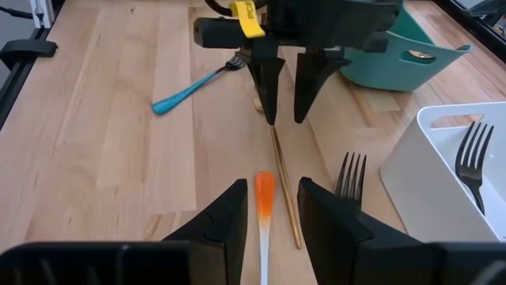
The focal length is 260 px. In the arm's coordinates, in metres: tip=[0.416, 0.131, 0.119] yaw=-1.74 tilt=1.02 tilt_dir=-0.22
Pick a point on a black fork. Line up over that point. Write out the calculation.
Black fork: at (350, 184)
Where the gripper would land: (251, 262)
Offset right in the image: about 0.103 m
Offset up in the image: about 0.076 m
Image right, in the arm's axes = (cos(yaw), sin(yaw)) = (cos(-1.74), sin(-1.74)) = (-0.168, -0.986)
Image up, in the arm's axes = (-sin(yaw), cos(yaw)) = (0.986, -0.168)
Move = offset right * image right + offset up * image up = 0.103 * (-0.168, -0.986) + 0.076 * (0.986, -0.168) = (0.058, -0.114) m
Target = tip + move = (0.416, 0.131) + (0.058, -0.114) = (0.474, 0.017) m
Length of the move = sqrt(0.058^2 + (-0.114)^2) = 0.128 m
Lined up before the move (within 0.02 m)? 0.128 >= 0.02, so no
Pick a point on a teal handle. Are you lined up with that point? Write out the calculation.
Teal handle: at (162, 106)
Where the gripper would land: (251, 262)
Offset right in the image: about -0.105 m
Offset up in the image: about 0.164 m
Image right, in the arm's axes = (cos(yaw), sin(yaw)) = (cos(-1.74), sin(-1.74)) = (-0.168, -0.986)
Image up, in the arm's axes = (-sin(yaw), cos(yaw)) = (0.986, -0.168)
Move = offset right * image right + offset up * image up = -0.105 * (-0.168, -0.986) + 0.164 * (0.986, -0.168) = (0.179, 0.076) m
Target = tip + move = (0.416, 0.131) + (0.179, 0.076) = (0.595, 0.207) m
Length of the move = sqrt(0.179^2 + 0.076^2) = 0.194 m
Lined up (within 0.02 m)? 0.194 >= 0.02, so no
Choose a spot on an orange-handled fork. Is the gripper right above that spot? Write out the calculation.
Orange-handled fork: at (264, 179)
Where the gripper would land: (251, 262)
Offset right in the image: about 0.012 m
Offset up in the image: about 0.077 m
Image right, in the arm's axes = (cos(yaw), sin(yaw)) = (cos(-1.74), sin(-1.74)) = (-0.168, -0.986)
Image up, in the arm's axes = (-sin(yaw), cos(yaw)) = (0.986, -0.168)
Move = offset right * image right + offset up * image up = 0.012 * (-0.168, -0.986) + 0.077 * (0.986, -0.168) = (0.074, -0.025) m
Target = tip + move = (0.416, 0.131) + (0.074, -0.025) = (0.490, 0.106) m
Length of the move = sqrt(0.074^2 + (-0.025)^2) = 0.078 m
Lined up (within 0.02 m)? 0.078 >= 0.02, so no
